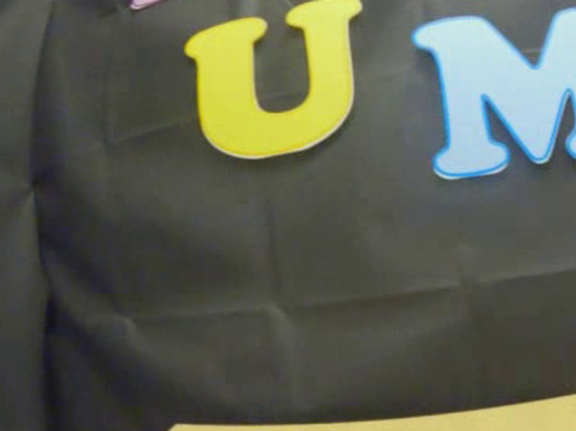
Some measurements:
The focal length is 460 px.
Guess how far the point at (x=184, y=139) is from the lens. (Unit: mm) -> 845 millimetres
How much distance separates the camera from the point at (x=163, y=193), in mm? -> 850 millimetres
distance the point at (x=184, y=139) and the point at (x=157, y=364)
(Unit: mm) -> 495 millimetres
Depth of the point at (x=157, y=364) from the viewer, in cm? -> 84.4 centimetres
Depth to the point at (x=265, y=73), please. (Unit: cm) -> 81.5 centimetres
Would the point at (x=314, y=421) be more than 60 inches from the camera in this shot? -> no
